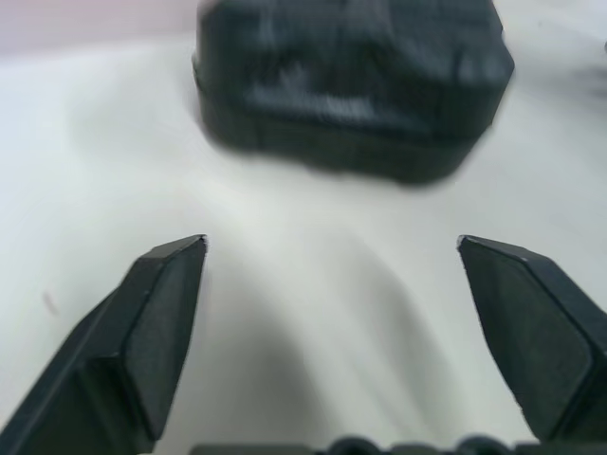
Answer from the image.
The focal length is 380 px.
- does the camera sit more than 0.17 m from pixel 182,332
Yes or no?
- no
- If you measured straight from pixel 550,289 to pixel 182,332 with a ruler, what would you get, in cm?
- approx 7.5 cm
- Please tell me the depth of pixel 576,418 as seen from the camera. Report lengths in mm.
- Looks like 63 mm.
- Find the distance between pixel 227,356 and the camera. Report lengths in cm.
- Close to 11.1 cm.
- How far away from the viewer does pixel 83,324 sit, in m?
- Around 0.064 m.
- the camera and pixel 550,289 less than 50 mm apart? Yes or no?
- no
